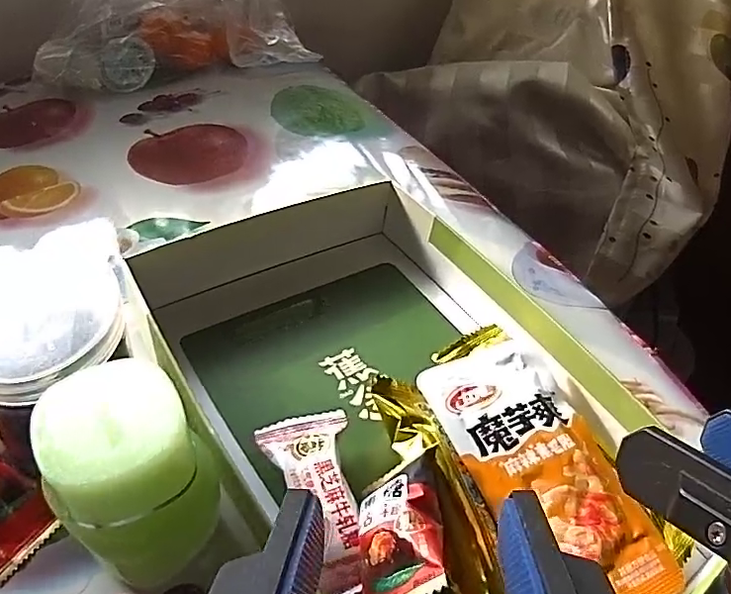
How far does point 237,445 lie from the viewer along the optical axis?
0.229 meters

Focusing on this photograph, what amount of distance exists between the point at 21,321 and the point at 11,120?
32.3 cm

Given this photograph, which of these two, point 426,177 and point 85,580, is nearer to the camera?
point 85,580

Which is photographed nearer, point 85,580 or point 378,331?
point 85,580

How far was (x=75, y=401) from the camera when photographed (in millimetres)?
165

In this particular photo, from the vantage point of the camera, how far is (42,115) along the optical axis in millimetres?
427

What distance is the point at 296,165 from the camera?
38.9cm

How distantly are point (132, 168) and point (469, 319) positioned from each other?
238 millimetres

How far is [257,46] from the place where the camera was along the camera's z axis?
0.442 metres

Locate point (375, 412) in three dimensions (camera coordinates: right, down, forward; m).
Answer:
(0.004, 0.048, 0.249)

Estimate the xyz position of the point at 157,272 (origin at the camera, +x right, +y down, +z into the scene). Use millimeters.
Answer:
(-94, -12, 265)

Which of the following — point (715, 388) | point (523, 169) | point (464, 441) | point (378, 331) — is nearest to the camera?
point (464, 441)

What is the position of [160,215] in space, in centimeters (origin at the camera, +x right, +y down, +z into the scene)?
(-11.9, -4.9, 33.8)

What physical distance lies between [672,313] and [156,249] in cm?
67.9

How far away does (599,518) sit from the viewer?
0.191 m

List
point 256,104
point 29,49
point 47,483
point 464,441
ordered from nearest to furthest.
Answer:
point 47,483 → point 464,441 → point 256,104 → point 29,49

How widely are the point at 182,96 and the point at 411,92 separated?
0.297m

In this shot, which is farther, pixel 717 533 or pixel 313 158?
pixel 313 158

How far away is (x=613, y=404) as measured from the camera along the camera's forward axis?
23.4 cm

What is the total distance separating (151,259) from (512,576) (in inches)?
8.33

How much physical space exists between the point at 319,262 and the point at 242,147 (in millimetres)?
139

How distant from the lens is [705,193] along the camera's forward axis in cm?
59.8

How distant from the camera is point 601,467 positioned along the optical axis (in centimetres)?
20.9
